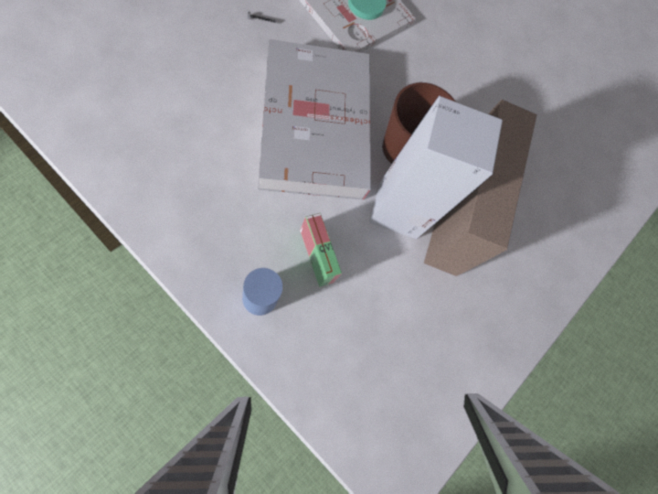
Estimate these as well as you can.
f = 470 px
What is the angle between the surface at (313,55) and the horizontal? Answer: 0°.
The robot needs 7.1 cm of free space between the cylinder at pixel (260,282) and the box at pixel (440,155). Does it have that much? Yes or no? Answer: Yes.
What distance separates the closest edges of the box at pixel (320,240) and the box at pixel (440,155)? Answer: 6.6 cm.
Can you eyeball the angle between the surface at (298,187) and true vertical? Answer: 1°.
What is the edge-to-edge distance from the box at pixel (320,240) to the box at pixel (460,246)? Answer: 11.4 cm.
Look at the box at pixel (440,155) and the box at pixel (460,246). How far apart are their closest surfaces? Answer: 1.7 cm.
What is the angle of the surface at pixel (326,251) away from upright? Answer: 90°.
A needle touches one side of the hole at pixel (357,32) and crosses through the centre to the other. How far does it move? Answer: 2.8 cm.
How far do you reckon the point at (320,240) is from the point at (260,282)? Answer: 8.1 cm.
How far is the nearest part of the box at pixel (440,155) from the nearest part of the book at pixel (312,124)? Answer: 1.4 cm.
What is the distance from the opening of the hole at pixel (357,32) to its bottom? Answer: 0.5 cm.
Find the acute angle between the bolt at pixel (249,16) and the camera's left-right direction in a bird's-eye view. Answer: 6°.
